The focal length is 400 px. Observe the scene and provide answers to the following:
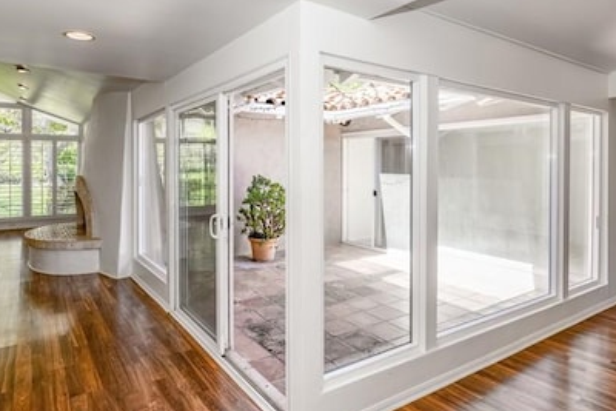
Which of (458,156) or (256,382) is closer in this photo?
(256,382)

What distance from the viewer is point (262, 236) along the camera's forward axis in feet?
19.6

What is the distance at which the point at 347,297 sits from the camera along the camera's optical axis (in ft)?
13.3

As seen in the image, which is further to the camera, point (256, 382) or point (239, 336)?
point (239, 336)

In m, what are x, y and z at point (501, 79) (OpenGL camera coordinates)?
(1.46, 0.98, -3.04)

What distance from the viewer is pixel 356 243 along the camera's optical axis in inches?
186

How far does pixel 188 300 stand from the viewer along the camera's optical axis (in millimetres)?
3716

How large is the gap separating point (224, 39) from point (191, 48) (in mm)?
356

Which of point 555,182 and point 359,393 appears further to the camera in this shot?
point 555,182

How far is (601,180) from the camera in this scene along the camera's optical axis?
165 inches

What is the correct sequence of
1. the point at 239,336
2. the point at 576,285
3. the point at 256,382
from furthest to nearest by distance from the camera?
the point at 576,285, the point at 239,336, the point at 256,382

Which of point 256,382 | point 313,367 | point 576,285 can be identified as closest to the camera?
point 313,367

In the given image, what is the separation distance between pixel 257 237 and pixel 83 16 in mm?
4179

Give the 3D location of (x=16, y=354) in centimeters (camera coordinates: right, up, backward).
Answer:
(-225, -113, -306)

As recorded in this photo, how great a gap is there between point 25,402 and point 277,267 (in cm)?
351

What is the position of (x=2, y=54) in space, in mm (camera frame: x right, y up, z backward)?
(-2347, 1160, -2832)

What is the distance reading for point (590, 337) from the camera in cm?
364

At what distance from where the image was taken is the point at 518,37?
3.03 meters

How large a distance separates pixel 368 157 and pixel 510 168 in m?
2.00

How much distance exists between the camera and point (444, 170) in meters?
3.18

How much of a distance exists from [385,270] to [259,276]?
1.90 m

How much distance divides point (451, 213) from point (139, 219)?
3.75m

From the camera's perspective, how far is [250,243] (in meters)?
6.16
